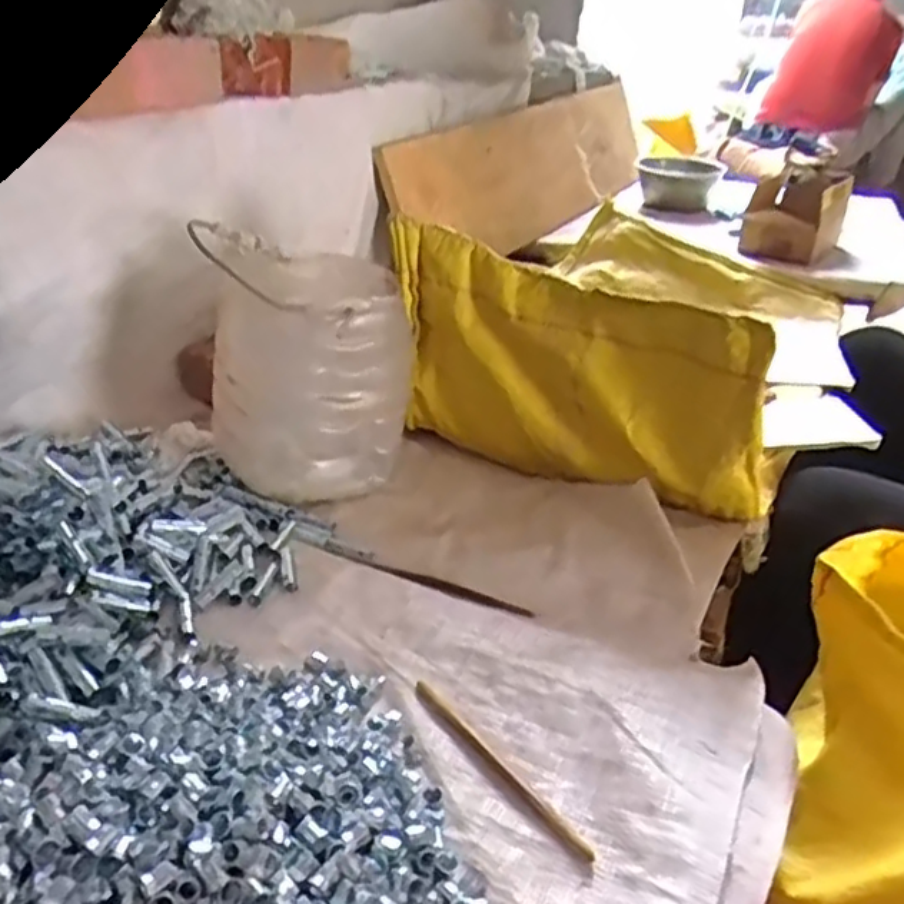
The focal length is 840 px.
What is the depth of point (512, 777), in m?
0.463
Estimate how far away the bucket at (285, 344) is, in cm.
71.3
